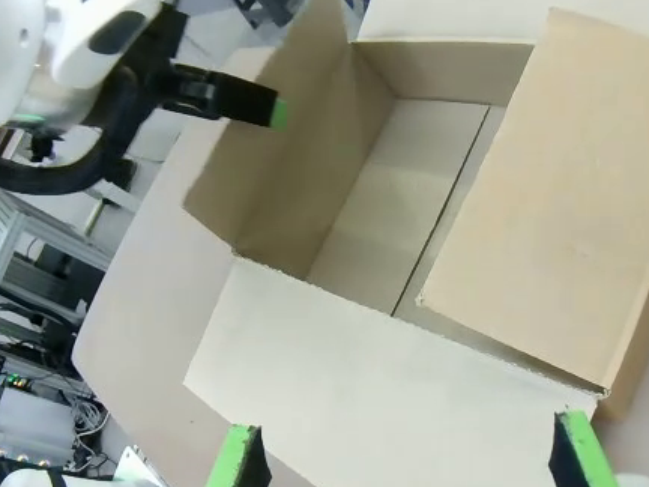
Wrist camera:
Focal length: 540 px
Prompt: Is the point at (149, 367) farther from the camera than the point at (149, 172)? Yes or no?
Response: No

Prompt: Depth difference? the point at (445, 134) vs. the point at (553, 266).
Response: 24.4 cm

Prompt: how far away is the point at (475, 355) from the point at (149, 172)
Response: 260.5 cm

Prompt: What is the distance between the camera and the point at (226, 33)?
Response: 285.5 cm

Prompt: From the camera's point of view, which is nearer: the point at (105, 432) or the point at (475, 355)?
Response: The point at (475, 355)

